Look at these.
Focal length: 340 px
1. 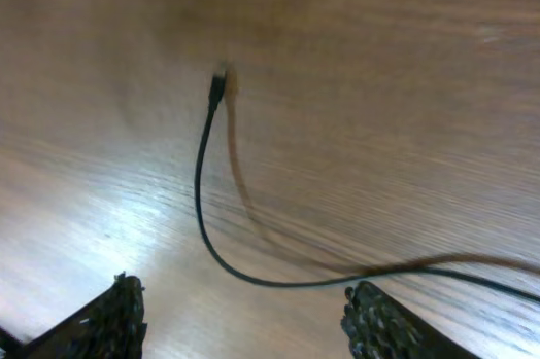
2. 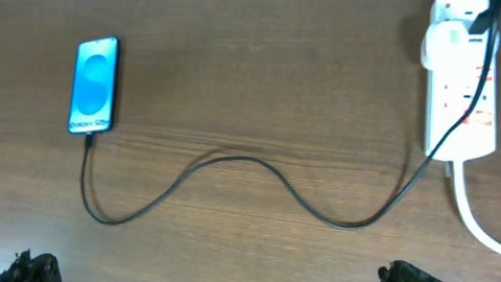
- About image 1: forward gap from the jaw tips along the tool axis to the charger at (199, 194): 16.7 centimeters
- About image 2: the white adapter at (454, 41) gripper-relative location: right 25.1 centimeters, then up 2.7 centimeters, then forward 31.8 centimeters
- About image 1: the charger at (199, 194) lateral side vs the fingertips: left
